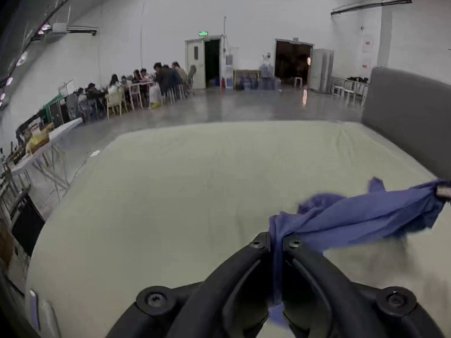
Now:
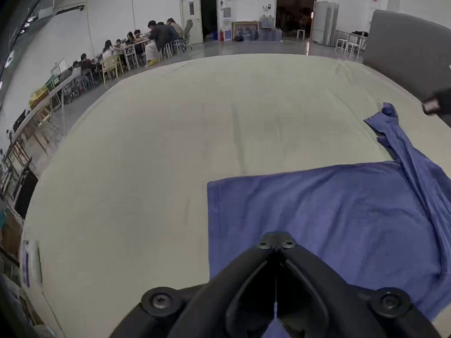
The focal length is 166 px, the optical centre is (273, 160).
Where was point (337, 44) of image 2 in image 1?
[334, 91]
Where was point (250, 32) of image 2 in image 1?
[251, 80]
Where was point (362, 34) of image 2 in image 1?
[357, 80]
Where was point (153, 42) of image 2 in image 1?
[157, 85]
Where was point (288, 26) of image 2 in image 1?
[286, 73]
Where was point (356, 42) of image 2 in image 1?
[351, 87]
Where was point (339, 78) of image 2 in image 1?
[340, 156]
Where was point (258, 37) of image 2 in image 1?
[258, 86]
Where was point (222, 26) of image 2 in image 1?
[224, 73]
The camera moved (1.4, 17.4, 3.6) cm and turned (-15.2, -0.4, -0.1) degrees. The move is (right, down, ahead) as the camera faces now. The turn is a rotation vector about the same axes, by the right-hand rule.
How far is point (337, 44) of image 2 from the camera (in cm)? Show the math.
Same point in image 1: (334, 91)
Lens distortion: too large to triangulate
Estimated depth ≈ 494.4 cm
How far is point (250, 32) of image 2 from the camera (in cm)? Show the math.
Same point in image 1: (251, 80)
Lens distortion: too large to triangulate
Estimated depth ≈ 463.1 cm
